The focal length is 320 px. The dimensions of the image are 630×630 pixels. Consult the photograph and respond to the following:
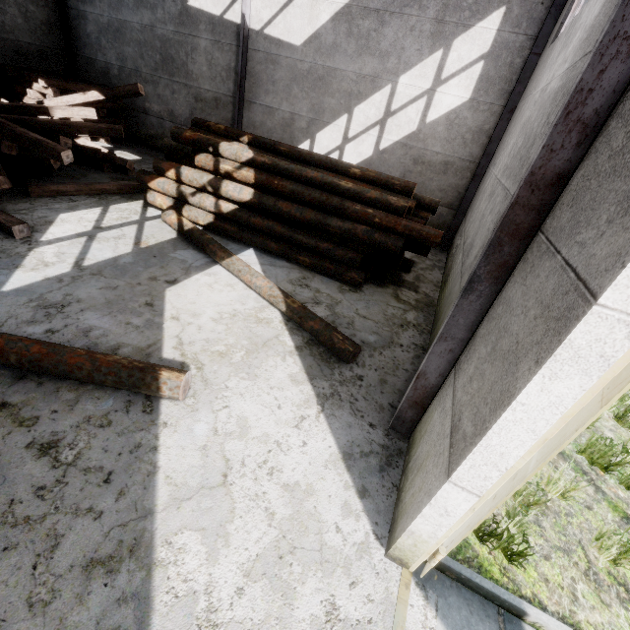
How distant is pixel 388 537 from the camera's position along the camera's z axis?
2697 millimetres

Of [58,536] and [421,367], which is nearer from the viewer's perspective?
[58,536]

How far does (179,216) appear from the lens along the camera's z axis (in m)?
6.79

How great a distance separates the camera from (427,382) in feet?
10.5

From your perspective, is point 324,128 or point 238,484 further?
point 324,128

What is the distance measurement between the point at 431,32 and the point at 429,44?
0.23 meters

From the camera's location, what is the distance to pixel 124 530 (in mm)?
2369

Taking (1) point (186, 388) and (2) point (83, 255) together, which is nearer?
(1) point (186, 388)

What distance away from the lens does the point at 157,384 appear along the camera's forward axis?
3.19 metres

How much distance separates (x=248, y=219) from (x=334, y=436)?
501cm

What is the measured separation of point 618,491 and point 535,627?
231 cm

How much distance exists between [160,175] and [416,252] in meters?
6.17

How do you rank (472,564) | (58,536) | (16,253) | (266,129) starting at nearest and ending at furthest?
1. (58,536)
2. (472,564)
3. (16,253)
4. (266,129)

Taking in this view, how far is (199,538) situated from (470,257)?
15.9ft

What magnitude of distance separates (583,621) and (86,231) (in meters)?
8.47

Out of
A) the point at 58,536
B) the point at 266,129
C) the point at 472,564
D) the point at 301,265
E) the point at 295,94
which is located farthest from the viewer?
the point at 266,129

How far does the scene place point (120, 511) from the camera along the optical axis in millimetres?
2459

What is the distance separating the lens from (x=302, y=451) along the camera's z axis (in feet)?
10.5

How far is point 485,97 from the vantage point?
316 inches

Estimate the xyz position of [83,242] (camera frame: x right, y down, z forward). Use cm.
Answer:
(-416, -130, 565)

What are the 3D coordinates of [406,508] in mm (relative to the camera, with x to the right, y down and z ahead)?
(738, 1568, 2553)

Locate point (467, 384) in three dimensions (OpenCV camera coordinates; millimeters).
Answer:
(1142, 521, 2365)

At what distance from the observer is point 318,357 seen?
445cm
